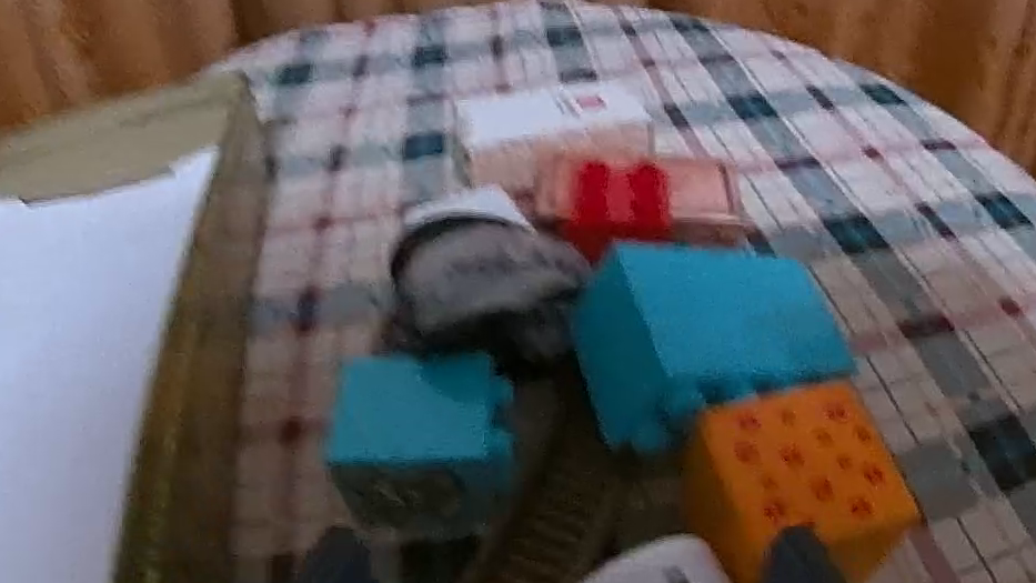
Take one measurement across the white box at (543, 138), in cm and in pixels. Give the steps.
True span ≈ 7.7 cm
Opposite edges: (461, 150), (651, 124)
Span in pixels = √((651 - 461)² + (150 - 124)²) = 192 px
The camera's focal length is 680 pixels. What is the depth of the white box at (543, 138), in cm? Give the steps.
Depth = focal length × true span / span in pixels = 680 × 7.7 / 192 = 27.3 cm
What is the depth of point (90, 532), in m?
0.149
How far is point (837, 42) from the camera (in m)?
0.579
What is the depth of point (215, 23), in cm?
42.8
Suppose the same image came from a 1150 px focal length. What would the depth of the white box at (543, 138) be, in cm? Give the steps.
Depth = focal length × true span / span in pixels = 1150 × 7.7 / 192 = 46.1 cm
